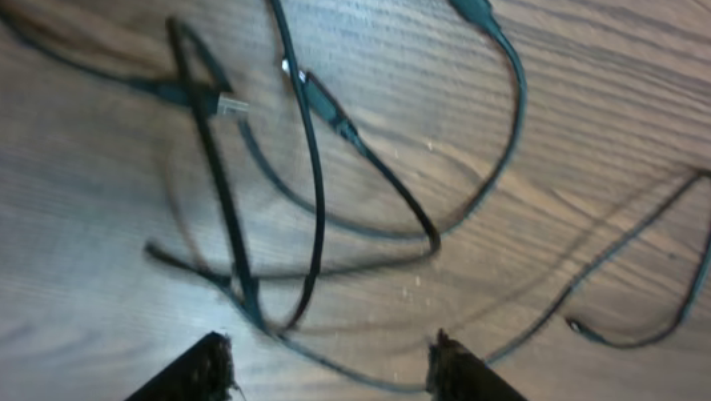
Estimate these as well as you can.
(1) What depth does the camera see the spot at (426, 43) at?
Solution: The spot at (426, 43) appears at a camera distance of 8.4 inches.
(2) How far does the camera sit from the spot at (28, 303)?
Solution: Measured from the camera, the spot at (28, 303) is 8.4 inches away.
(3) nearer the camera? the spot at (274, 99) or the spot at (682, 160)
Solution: Between the spot at (274, 99) and the spot at (682, 160), the lens is nearest to the spot at (274, 99).
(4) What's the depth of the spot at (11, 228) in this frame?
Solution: Relative to the camera, the spot at (11, 228) sits at a depth of 7.7 inches.
